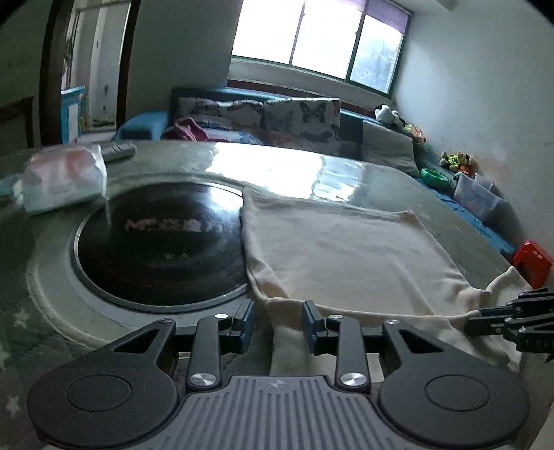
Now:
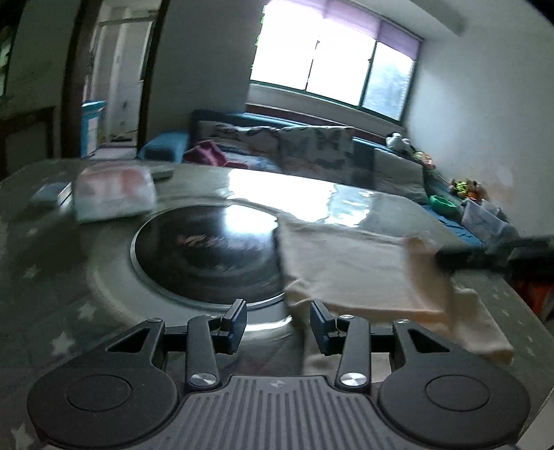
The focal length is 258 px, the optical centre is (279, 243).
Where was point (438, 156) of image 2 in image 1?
[429, 129]
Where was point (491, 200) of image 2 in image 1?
[484, 175]
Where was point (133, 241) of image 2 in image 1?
[78, 231]
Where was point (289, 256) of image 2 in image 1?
[255, 238]
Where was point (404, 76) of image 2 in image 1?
[392, 50]
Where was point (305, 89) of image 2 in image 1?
[290, 63]
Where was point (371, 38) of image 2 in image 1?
[357, 11]
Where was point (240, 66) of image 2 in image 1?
[221, 40]
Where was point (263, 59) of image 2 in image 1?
[245, 33]
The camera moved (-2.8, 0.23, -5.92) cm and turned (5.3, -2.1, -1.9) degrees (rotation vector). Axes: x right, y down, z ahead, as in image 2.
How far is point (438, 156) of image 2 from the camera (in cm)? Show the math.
Match in image 1: (429, 129)
Lens distortion: too large to triangulate
Depth by eye ≈ 233.0 cm
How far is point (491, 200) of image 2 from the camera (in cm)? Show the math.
Match in image 1: (484, 175)
Lens distortion: too large to triangulate
Depth by eye ≈ 171.4 cm
